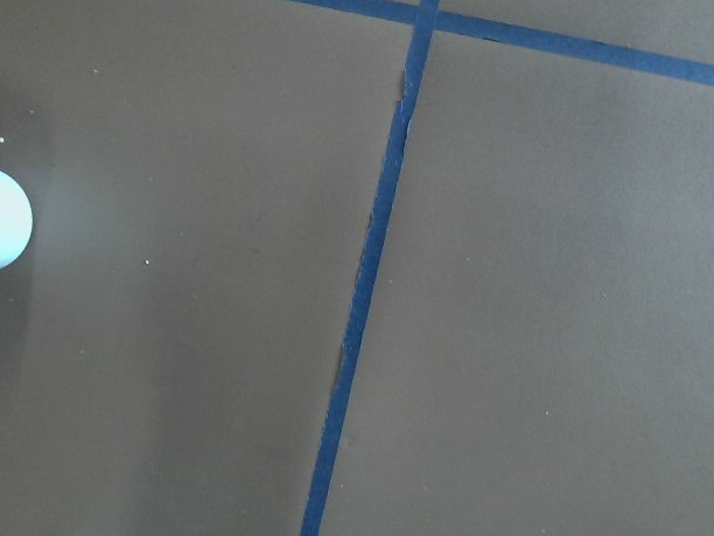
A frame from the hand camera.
the spot at pixel (158, 273) depth value: 29.5 cm
measured distance the spot at pixel (158, 273) to the spot at pixel (366, 361): 12.4 cm
distance from camera to the spot at pixel (286, 204): 28.9 cm
